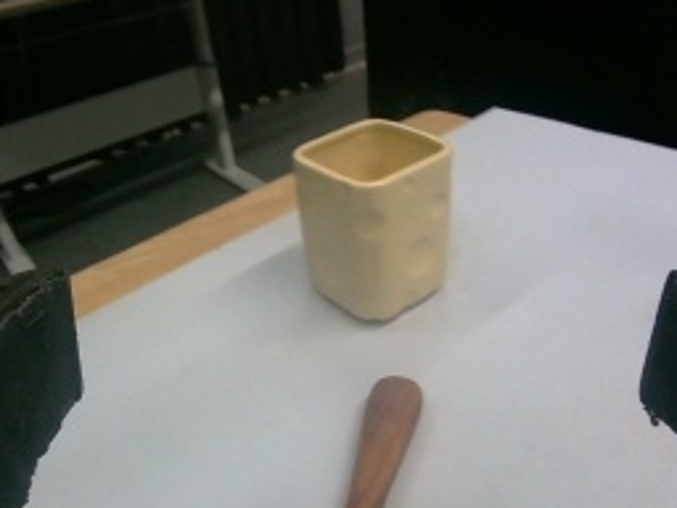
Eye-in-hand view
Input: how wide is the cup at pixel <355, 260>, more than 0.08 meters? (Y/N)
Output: Y
